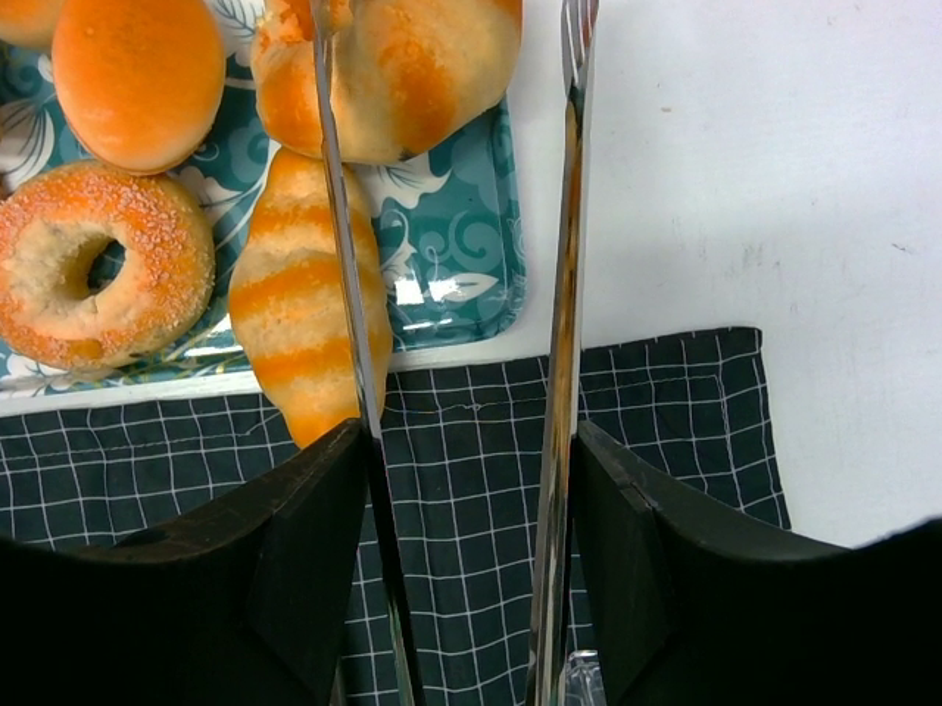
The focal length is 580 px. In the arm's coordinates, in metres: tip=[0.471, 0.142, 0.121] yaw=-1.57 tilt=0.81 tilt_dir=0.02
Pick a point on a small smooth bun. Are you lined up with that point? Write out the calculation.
Small smooth bun: at (139, 65)
Spot straight below the gripper: (475, 387)
Gap right in the image: about -0.123 m
Gap up in the image: about 0.124 m
Image right, in the arm's axes = (cos(yaw), sin(yaw)) = (cos(-1.57), sin(-1.57)) = (0.001, -1.000)
Image up, in the arm's axes = (-sin(yaw), cos(yaw)) = (1.000, 0.001)
Move = gap right * image right + gap up * image up = -0.123 * (0.001, -1.000) + 0.124 * (1.000, 0.001) = (0.124, 0.123) m
Goal = tip + move = (0.471, 0.142) + (0.124, 0.123) = (0.595, 0.265) m
Distance to move = sqrt(0.124^2 + 0.123^2) = 0.175 m
Lined up (within 0.02 m)? 0.175 >= 0.02, so no
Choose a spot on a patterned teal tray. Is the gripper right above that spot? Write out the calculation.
Patterned teal tray: at (446, 214)
Spot straight below the gripper: (475, 387)
Gap right in the image: about -0.012 m
Gap up in the image: about 0.077 m
Image right, in the arm's axes = (cos(yaw), sin(yaw)) = (cos(-1.57), sin(-1.57)) = (0.001, -1.000)
Image up, in the arm's axes = (-sin(yaw), cos(yaw)) = (1.000, 0.001)
Move = gap right * image right + gap up * image up = -0.012 * (0.001, -1.000) + 0.077 * (1.000, 0.001) = (0.077, 0.012) m
Goal = tip + move = (0.471, 0.142) + (0.077, 0.012) = (0.548, 0.154) m
Distance to move = sqrt(0.077^2 + 0.012^2) = 0.078 m
Lined up (within 0.02 m)? 0.078 >= 0.02, so no
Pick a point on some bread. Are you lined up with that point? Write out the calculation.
Bread: at (286, 287)
Spot straight below the gripper: (475, 387)
Gap right in the image: about -0.069 m
Gap up in the image: about 0.042 m
Image right, in the arm's axes = (cos(yaw), sin(yaw)) = (cos(-1.57), sin(-1.57)) = (0.001, -1.000)
Image up, in the arm's axes = (-sin(yaw), cos(yaw)) = (1.000, 0.001)
Move = gap right * image right + gap up * image up = -0.069 * (0.001, -1.000) + 0.042 * (1.000, 0.001) = (0.042, 0.069) m
Goal = tip + move = (0.471, 0.142) + (0.042, 0.069) = (0.513, 0.211) m
Distance to move = sqrt(0.042^2 + 0.069^2) = 0.081 m
Lined up (within 0.02 m)? 0.081 >= 0.02, so no
